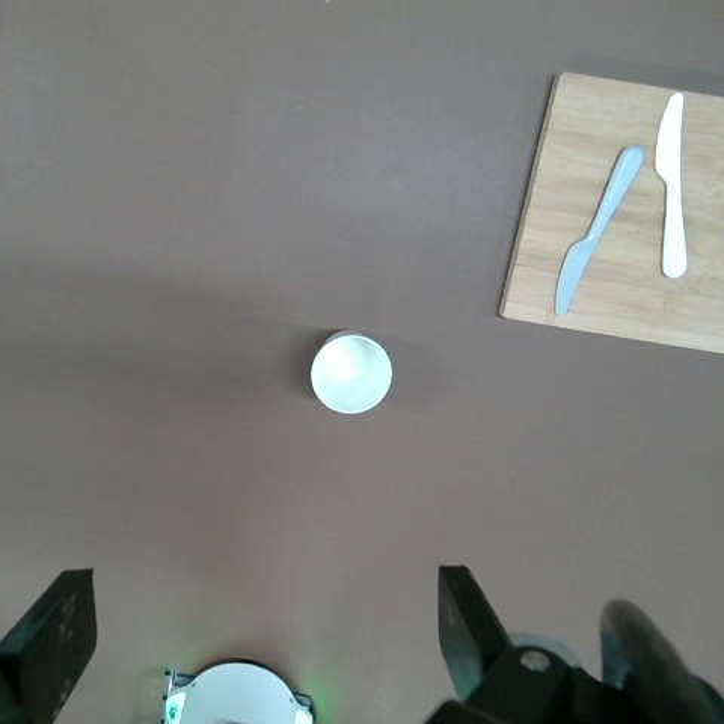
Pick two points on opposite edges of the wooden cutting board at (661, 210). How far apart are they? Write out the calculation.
True size ≈ 24.2 cm
Edges: (640, 339), (681, 92)
Size in pixels = √((681 − 640)² + (339 − 92)²) = 250 px
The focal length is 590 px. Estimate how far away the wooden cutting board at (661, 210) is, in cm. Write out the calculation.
Distance from the camera = focal length × true size / size in pixels = 590 × 24.2 / 250 = 57.1 cm
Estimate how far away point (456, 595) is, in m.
0.131
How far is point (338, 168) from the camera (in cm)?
58.6
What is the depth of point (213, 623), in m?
0.720
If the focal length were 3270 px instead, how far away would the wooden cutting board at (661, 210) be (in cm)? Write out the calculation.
Distance from the camera = focal length × true size / size in pixels = 3270 × 24.2 / 250 = 316.5 cm
